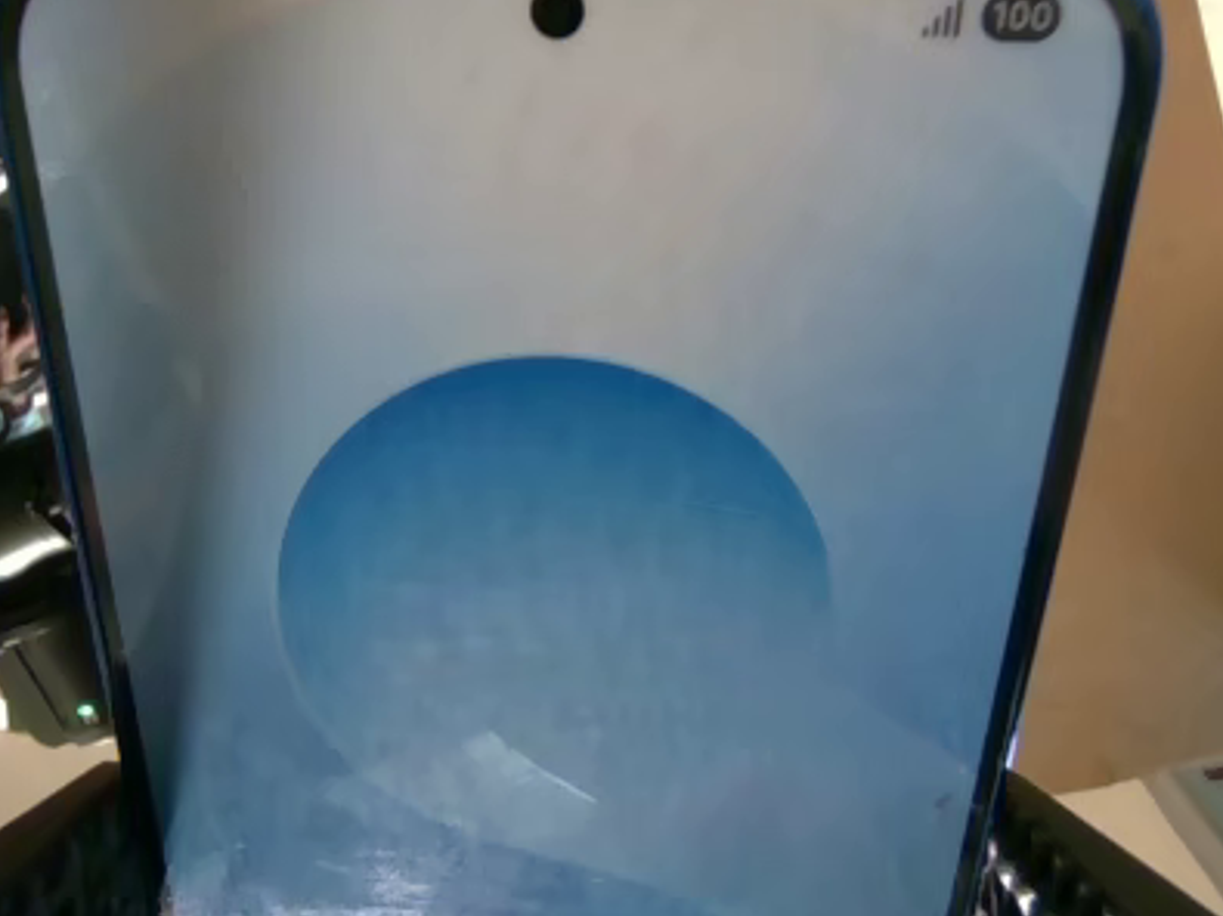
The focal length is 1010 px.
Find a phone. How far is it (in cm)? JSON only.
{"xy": [577, 230], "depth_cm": 7.1}
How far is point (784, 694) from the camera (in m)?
0.083
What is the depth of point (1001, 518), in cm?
7.7
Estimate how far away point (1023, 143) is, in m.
0.067
